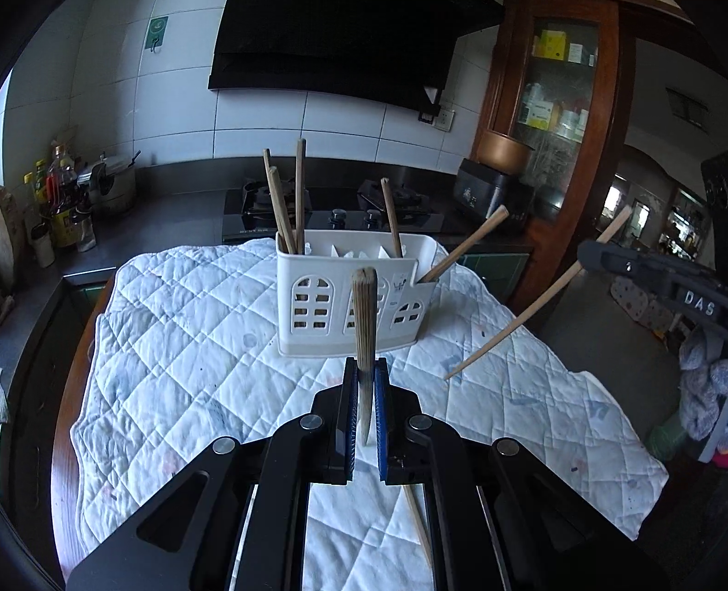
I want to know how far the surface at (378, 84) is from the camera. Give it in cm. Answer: 83.6 cm
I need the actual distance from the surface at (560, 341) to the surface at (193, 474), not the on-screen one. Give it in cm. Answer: 226.1 cm
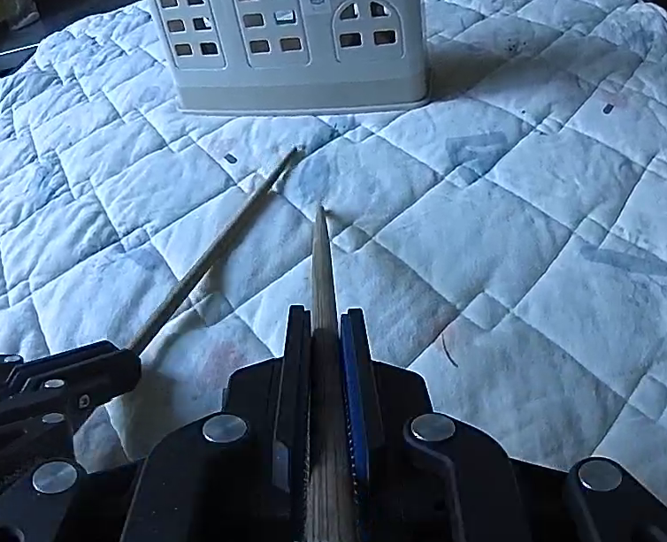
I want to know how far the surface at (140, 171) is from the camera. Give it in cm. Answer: 34.0 cm
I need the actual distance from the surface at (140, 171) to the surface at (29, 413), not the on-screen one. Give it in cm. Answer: 22.6 cm
